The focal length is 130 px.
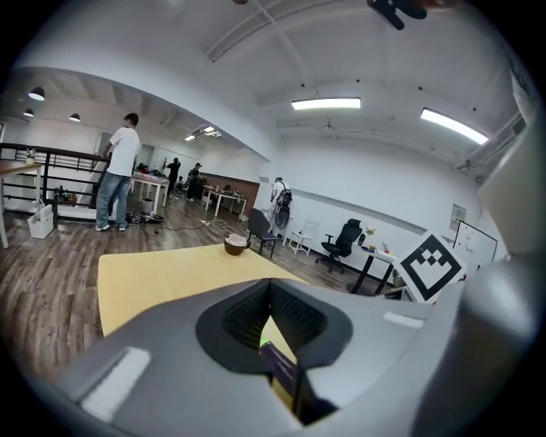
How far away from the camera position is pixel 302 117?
3.02 m

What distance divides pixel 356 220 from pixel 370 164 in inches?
59.03

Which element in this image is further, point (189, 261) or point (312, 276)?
point (312, 276)

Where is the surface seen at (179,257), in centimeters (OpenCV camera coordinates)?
(-32.4, 14.4, 39.2)

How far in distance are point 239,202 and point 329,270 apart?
382.8cm

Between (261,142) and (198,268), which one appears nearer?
(198,268)

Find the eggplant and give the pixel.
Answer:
[277, 362]

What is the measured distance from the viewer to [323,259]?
2.95 meters

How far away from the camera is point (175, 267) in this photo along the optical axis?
0.34m

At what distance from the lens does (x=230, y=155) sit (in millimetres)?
5679

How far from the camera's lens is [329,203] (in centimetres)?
330.6

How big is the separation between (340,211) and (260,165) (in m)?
3.27

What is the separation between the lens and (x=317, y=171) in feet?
11.25

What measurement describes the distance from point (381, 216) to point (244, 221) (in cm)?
424.9

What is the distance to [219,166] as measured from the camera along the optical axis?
6.04m

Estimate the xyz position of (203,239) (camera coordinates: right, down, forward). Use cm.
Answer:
(-130.4, 43.7, 231.5)

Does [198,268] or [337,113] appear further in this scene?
[337,113]

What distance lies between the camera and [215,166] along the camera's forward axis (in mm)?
5886
